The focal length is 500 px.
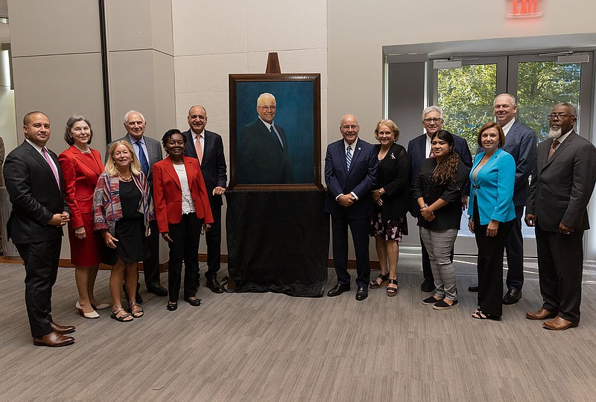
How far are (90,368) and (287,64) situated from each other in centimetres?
386

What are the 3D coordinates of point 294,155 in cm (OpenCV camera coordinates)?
(-3, -44, 479)

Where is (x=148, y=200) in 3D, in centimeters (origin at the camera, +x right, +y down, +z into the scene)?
(-126, 0, 419)

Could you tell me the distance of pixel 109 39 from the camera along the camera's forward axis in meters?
5.59

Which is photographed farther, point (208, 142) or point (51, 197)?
point (208, 142)

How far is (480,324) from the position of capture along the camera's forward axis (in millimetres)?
3963

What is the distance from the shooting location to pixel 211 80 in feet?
19.5

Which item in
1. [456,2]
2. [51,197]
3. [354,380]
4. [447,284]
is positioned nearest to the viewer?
[354,380]

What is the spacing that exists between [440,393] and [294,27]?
14.0ft

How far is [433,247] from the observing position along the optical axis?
4.32 metres

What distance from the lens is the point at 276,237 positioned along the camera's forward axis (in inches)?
191

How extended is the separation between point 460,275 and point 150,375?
358 cm

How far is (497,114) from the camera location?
449 cm

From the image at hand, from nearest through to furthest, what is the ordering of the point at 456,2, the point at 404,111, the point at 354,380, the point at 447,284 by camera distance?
the point at 354,380
the point at 447,284
the point at 456,2
the point at 404,111

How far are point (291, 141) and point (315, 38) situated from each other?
5.08ft

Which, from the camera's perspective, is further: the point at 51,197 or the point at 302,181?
the point at 302,181

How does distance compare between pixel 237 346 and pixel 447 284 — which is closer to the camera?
pixel 237 346

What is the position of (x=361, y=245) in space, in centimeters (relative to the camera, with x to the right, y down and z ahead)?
(61, 42, 475)

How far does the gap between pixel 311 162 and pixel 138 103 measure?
2198 mm

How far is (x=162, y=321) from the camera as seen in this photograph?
13.6 feet

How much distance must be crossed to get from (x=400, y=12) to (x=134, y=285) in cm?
388

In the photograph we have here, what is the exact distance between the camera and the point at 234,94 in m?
4.78

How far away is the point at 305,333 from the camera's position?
383 cm
